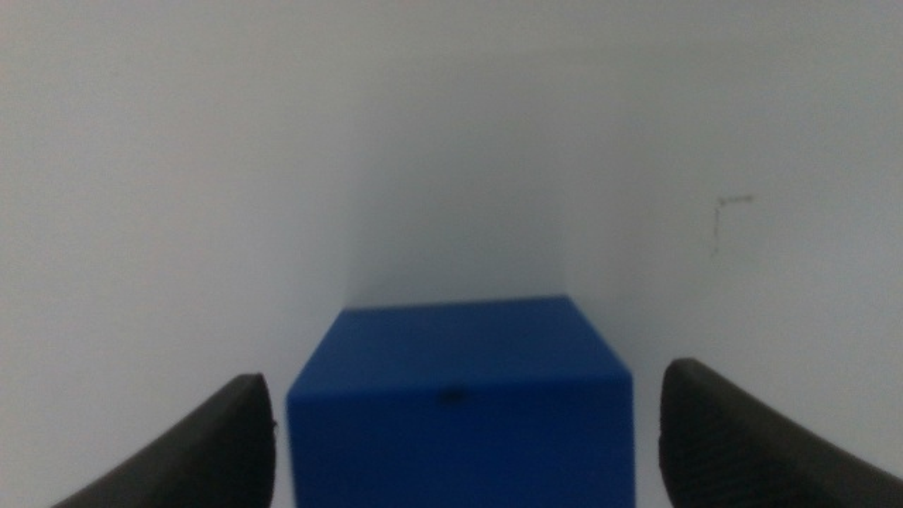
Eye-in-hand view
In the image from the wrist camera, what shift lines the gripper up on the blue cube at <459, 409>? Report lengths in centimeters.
left: 0.3 cm and up: 0.9 cm
